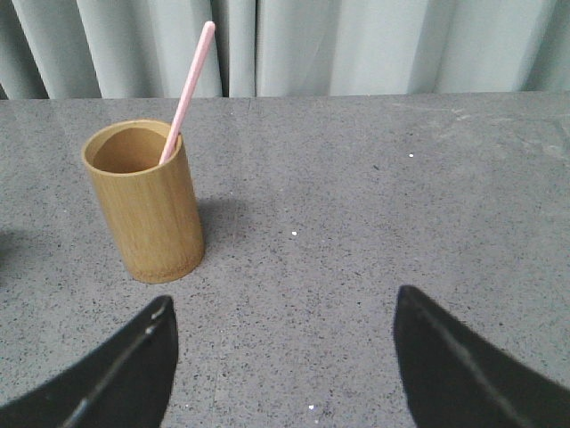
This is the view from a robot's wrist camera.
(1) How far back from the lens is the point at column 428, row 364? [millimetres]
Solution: Roughly 92 mm
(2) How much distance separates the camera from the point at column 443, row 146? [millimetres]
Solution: Roughly 576 mm
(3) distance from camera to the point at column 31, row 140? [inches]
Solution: Roughly 23.6 in
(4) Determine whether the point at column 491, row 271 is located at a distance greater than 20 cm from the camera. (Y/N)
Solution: Y
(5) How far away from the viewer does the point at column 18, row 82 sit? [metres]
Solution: Roughly 0.683 m
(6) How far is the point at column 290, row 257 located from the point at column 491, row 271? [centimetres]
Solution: Roughly 19.0 cm
